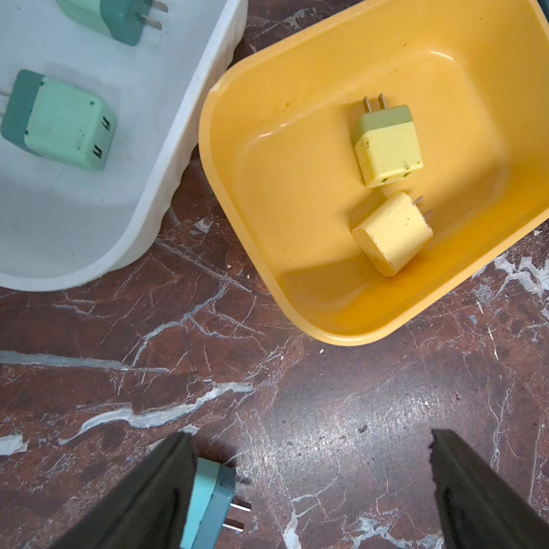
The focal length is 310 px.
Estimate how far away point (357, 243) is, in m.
0.238
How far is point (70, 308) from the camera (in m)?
0.204
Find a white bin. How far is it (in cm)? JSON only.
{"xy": [24, 222], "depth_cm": 19.8}
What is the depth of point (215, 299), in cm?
22.2
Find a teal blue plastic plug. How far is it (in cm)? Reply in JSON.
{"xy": [213, 492], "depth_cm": 19.3}
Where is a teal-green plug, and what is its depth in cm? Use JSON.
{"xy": [58, 121], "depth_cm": 18.0}
